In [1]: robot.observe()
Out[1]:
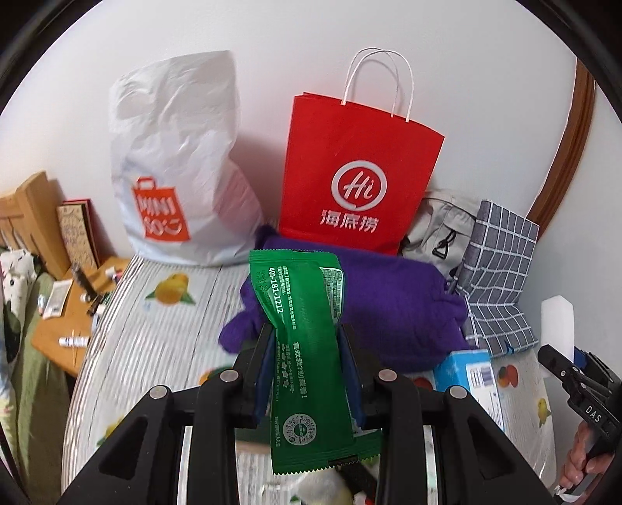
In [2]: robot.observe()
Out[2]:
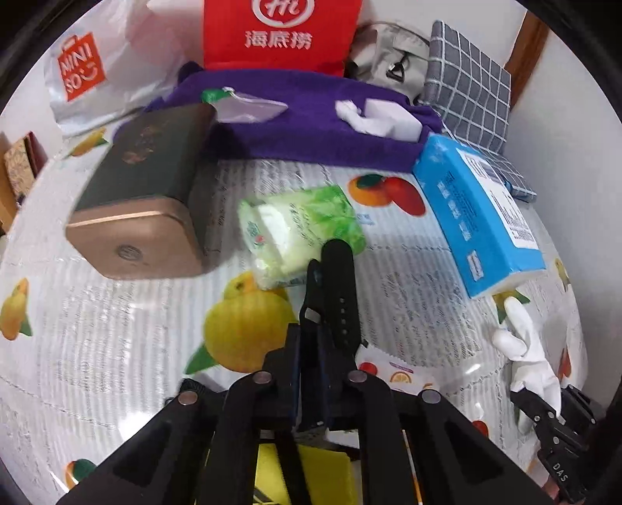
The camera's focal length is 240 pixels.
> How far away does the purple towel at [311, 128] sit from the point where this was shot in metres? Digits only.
0.181
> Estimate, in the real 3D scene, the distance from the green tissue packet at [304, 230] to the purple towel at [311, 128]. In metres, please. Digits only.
0.105
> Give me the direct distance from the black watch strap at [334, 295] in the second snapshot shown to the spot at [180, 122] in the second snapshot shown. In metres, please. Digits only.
0.152
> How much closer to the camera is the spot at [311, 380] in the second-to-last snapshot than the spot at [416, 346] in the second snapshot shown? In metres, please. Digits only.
0.047
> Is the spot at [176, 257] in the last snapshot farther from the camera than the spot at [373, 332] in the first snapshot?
no
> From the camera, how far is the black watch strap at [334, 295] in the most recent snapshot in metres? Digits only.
0.130
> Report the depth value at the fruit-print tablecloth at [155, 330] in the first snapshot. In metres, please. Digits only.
0.284
